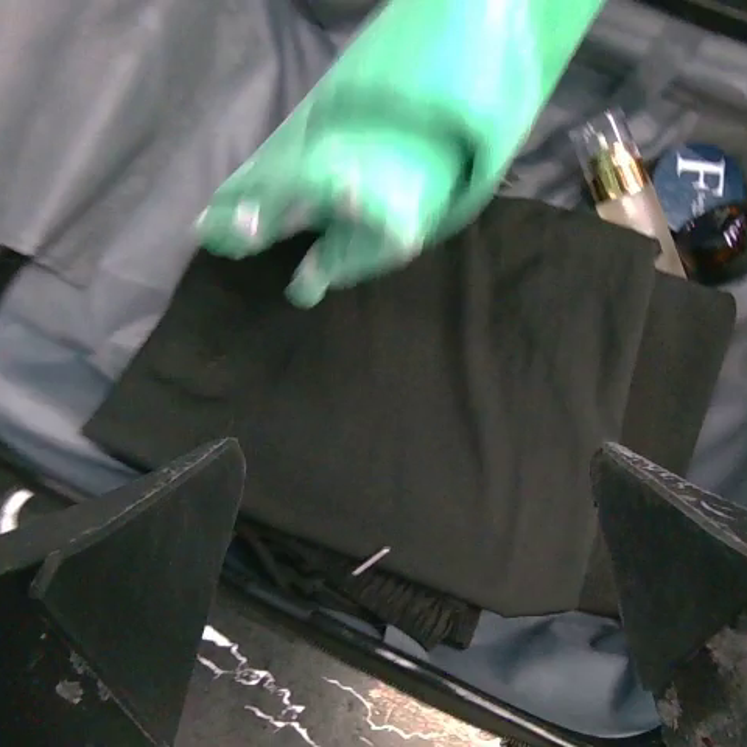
- Which way should the luggage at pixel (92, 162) slide to reach the nearer side edge of the photo, right or left?
= left
- Would it be wrong to deny that the bottle at pixel (621, 185) is to the left of the luggage, from the camera's perspective?
= no
